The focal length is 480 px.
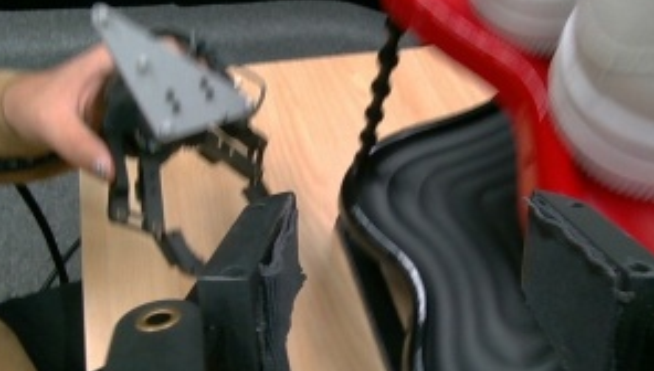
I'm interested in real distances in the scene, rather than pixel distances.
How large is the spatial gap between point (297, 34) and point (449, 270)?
1.363m

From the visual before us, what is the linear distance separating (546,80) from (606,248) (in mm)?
154

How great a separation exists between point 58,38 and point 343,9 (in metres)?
0.925

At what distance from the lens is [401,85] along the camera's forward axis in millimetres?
653

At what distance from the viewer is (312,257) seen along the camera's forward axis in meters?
0.503

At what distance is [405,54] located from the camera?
27.19 inches

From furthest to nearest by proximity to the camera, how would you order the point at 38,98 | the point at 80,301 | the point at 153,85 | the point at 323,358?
the point at 80,301 → the point at 323,358 → the point at 38,98 → the point at 153,85

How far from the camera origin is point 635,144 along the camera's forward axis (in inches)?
6.34

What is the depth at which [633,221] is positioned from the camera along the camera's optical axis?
17.5 cm

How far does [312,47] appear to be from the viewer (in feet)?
5.184

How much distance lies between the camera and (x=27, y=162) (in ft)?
1.241

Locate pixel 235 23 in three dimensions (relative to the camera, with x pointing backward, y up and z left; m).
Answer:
(-1.616, 0.533, 0.296)

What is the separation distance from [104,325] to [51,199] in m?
1.033

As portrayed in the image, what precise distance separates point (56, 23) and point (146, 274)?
149.4 cm

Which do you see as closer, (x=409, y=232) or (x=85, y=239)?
(x=409, y=232)

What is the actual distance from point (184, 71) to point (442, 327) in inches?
10.00

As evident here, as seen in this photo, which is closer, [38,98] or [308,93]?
[38,98]

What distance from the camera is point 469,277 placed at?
0.380m

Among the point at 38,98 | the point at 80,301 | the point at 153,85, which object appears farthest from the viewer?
the point at 80,301

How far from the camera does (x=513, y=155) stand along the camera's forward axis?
0.449 metres

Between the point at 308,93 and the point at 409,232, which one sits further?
the point at 308,93

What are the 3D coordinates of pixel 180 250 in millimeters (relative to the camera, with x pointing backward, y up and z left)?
(-325, -43, 96)

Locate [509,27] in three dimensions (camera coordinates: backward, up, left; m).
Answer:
(-0.214, 0.072, -0.084)
